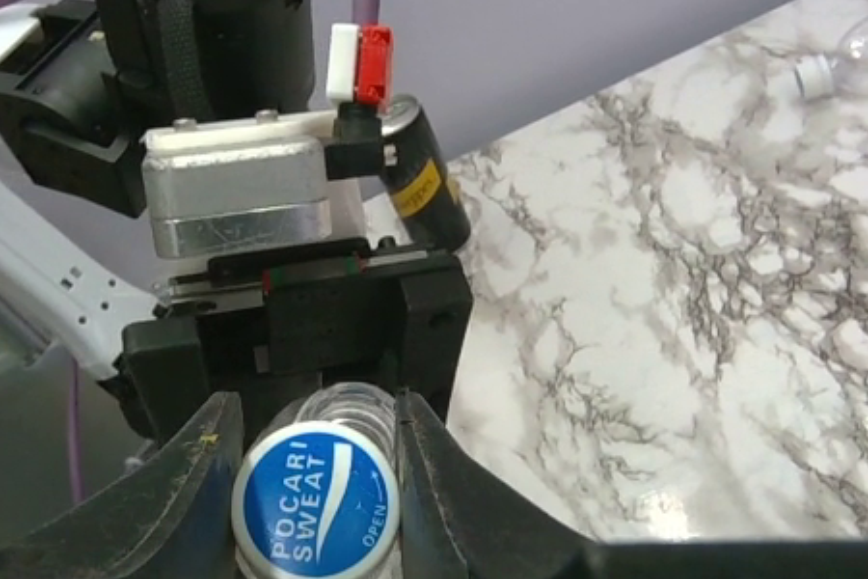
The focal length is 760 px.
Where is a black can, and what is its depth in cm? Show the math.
Position in the image: (421, 190)
Edge pixels: (389, 189), (443, 165)
Span in pixels = √((443 - 389)² + (189 - 165)²) = 59 px
Physical span ≈ 4.9 cm
Depth = focal length · physical span / span in pixels = 760 · 4.9 / 59 = 63.1 cm
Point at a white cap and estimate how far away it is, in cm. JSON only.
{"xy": [813, 72], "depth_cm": 60.1}
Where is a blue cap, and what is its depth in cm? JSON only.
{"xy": [315, 498], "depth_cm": 11.6}
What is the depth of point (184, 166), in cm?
16.5
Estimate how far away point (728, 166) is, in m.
0.619
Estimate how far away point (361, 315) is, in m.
0.238
